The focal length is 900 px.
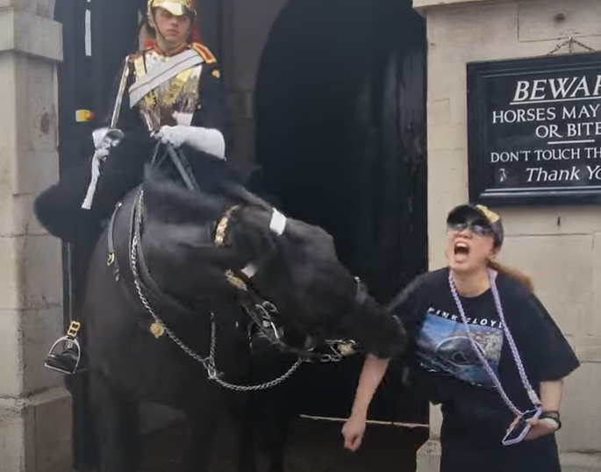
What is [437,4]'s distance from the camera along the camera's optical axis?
14.0 feet

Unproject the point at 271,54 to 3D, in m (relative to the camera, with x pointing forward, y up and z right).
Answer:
(7.24, 1.45, -0.23)

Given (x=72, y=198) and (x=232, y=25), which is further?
(x=232, y=25)

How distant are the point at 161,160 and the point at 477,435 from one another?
5.01 feet

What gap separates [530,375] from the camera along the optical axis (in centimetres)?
309

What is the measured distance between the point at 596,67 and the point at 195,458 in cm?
245

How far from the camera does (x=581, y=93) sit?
4086 millimetres

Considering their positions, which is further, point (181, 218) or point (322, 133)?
point (322, 133)

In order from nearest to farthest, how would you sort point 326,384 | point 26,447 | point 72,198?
point 72,198, point 26,447, point 326,384

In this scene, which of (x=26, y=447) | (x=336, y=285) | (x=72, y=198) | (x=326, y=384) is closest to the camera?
(x=336, y=285)

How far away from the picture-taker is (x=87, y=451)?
5.75 metres

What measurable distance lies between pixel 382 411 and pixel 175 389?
139 inches

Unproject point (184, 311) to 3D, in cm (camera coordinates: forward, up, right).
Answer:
(321, -27, -41)

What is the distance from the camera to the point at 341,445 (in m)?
6.32

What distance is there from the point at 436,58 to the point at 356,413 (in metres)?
1.95

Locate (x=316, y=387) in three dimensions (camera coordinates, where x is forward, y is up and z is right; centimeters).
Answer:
(699, -117, 12)

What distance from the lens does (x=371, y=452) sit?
612 cm

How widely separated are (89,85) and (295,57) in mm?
2005

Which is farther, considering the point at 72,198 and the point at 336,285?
the point at 72,198

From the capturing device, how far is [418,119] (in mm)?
6590

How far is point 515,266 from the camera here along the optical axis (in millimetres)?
4270

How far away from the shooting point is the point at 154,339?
136 inches

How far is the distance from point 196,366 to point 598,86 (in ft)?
7.13
